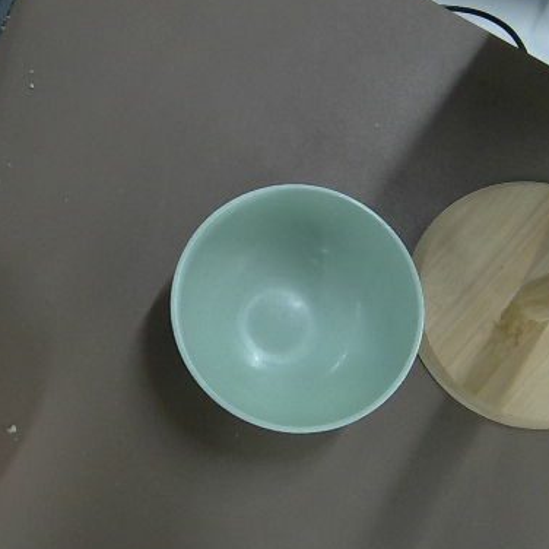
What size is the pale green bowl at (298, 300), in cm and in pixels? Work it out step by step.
True span: about 13.4 cm
Opposite edges: (171, 308), (422, 308)
Span in pixels = 422 - 171 = 251 px
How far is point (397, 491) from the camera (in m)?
0.398
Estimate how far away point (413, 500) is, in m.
0.397
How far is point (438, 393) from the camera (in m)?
0.407
